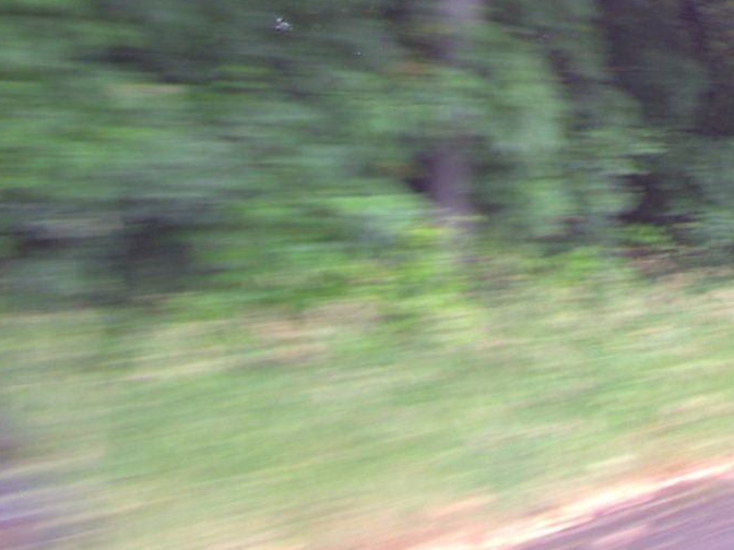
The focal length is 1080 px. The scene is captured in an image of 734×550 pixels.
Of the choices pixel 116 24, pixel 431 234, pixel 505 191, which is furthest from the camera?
pixel 505 191

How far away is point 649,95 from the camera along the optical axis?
7.91 m

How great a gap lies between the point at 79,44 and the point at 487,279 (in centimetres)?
287

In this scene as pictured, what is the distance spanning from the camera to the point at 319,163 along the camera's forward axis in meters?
5.07

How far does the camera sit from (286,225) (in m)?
5.26

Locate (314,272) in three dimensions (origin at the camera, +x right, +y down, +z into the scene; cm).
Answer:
(-23, -2, 509)

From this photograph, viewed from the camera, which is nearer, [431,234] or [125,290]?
[125,290]

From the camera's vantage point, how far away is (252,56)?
5727 millimetres

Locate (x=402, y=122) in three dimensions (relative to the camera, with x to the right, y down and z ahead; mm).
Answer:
(193, -785, 5780)

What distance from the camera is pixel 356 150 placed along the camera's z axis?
5.65m

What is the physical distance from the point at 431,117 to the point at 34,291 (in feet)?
6.75

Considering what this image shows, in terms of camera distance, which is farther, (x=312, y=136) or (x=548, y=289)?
(x=548, y=289)

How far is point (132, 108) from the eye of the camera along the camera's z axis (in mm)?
4959

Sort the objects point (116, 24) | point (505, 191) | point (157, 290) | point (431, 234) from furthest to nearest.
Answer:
point (505, 191), point (431, 234), point (157, 290), point (116, 24)

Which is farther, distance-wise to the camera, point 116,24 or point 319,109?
point 319,109

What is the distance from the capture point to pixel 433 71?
5.81 metres

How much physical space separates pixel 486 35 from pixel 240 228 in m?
1.95

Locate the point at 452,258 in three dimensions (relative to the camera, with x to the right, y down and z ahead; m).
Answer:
(0.52, -0.10, 6.52)

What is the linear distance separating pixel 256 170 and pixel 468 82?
1.67m

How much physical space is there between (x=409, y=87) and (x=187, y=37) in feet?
3.70

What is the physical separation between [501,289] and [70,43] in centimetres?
282

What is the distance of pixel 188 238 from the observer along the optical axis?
201 inches

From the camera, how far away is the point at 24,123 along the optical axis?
4738mm
